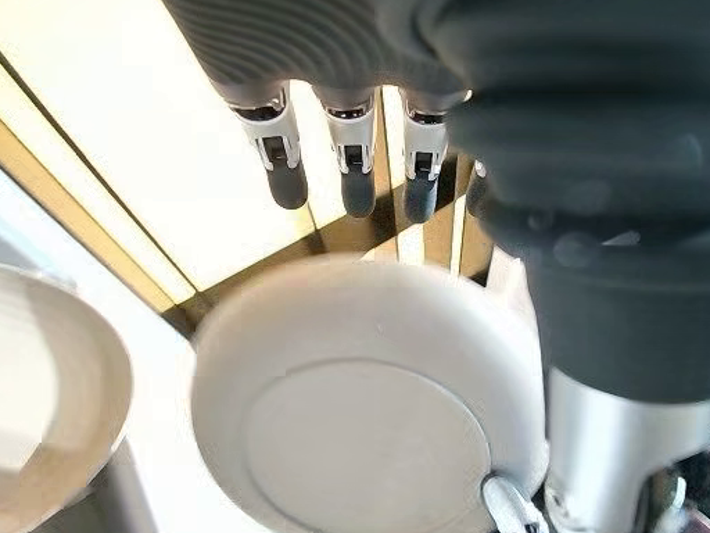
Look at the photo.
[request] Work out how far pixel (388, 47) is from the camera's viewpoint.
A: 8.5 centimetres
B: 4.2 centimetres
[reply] A
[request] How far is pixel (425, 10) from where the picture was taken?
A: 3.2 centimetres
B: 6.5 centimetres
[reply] B
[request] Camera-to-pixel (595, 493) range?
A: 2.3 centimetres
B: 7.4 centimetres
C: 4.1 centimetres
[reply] B
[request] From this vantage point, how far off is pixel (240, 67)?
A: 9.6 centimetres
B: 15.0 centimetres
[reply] A
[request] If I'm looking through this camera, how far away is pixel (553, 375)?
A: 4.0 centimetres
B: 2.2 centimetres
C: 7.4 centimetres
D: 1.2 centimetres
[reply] C
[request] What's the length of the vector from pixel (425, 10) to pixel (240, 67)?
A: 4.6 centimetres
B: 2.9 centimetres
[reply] A
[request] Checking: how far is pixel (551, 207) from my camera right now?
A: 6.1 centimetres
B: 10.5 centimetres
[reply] A
